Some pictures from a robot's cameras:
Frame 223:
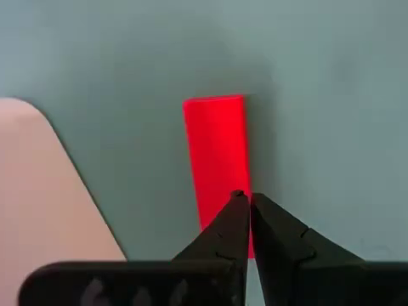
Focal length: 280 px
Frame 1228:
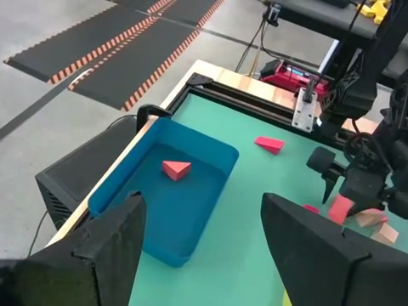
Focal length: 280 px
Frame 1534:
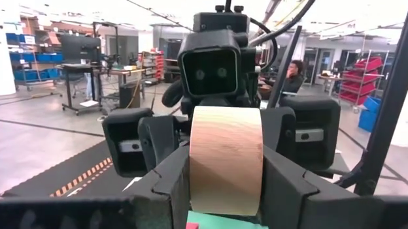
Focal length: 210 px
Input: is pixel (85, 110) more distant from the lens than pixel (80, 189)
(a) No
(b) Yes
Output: (b)
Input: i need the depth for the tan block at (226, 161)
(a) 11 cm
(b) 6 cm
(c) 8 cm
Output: (c)
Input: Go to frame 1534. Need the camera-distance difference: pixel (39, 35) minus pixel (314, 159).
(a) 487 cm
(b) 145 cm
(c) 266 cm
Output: (a)
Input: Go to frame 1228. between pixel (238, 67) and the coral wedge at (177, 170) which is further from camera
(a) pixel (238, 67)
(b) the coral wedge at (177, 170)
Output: (a)
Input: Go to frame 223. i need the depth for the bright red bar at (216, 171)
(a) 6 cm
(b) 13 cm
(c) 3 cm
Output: (b)
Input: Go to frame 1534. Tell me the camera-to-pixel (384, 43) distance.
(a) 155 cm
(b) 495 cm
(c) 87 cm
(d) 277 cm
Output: (b)
